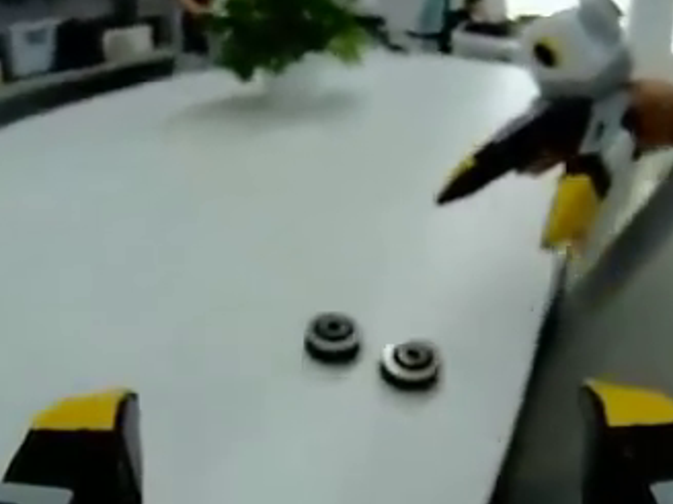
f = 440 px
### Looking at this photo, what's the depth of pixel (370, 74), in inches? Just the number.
50.9

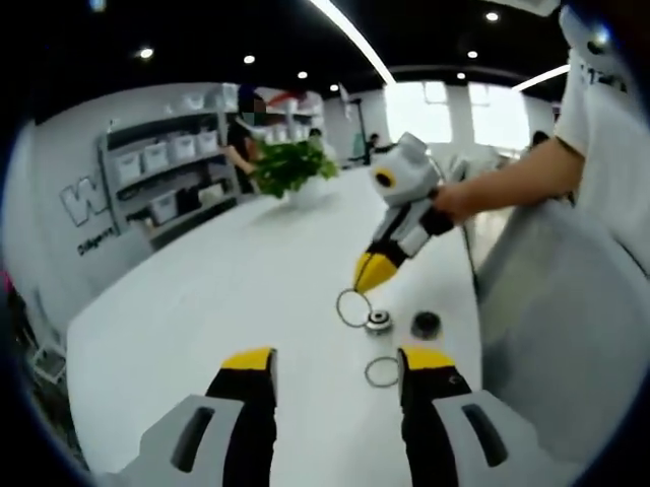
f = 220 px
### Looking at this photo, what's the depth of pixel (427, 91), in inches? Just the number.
143.6

